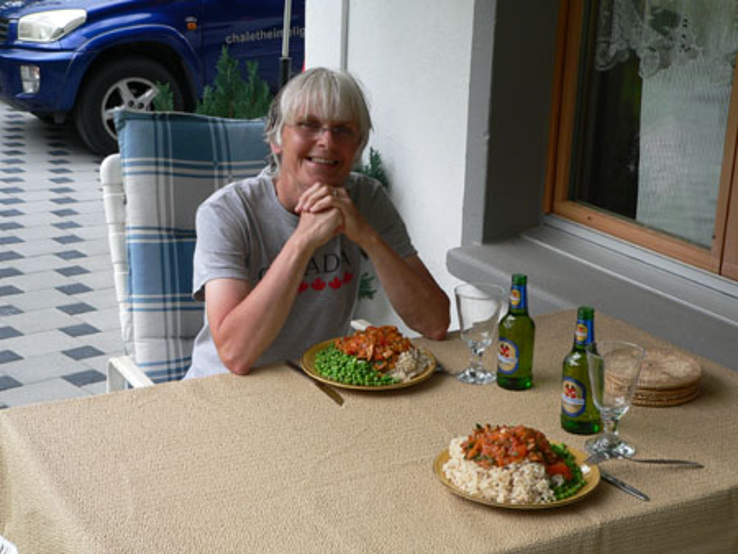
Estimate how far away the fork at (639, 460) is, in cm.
184.5
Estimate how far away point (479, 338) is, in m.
2.11
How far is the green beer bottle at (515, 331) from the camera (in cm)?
212.1
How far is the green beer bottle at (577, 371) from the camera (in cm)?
195.7
